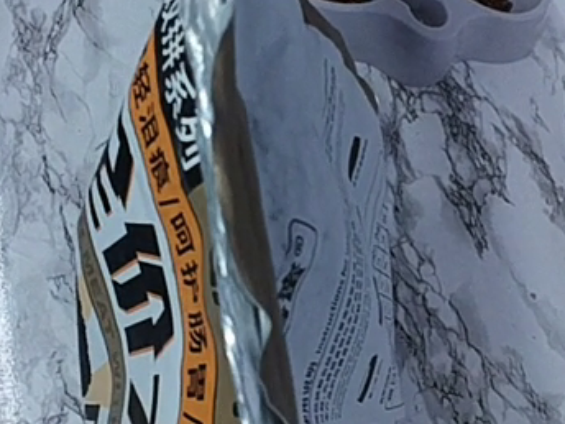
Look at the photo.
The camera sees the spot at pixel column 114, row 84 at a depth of 41 centimeters.
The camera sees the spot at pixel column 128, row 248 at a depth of 16 centimeters.
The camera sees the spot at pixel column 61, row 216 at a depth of 37 centimeters.
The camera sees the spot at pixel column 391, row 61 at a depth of 45 centimeters.
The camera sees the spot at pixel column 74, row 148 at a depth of 39 centimeters.
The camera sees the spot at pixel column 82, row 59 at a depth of 41 centimeters.
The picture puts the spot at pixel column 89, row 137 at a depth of 40 centimeters.
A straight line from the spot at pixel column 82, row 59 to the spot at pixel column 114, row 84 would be 4 centimeters long.
